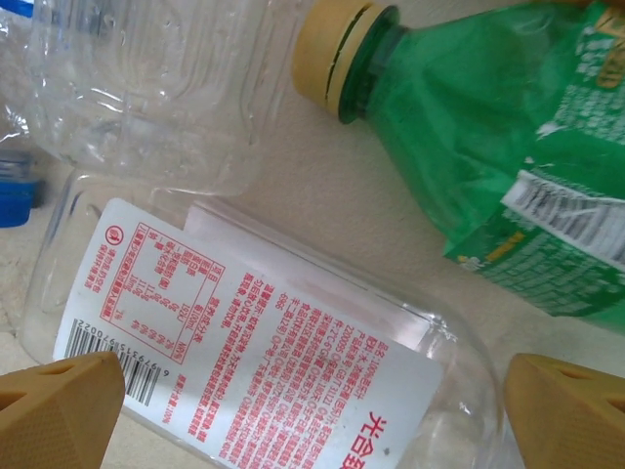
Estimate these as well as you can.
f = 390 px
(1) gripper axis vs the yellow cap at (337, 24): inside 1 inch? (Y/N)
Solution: N.
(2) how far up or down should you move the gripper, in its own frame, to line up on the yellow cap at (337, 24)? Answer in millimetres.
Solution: up by 76
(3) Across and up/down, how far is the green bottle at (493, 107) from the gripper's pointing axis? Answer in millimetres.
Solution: right by 42 / up by 58
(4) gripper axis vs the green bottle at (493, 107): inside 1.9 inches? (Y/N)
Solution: N.
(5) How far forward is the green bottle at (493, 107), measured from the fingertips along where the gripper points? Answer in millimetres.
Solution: 25
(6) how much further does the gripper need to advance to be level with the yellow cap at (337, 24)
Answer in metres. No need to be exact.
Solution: 0.04
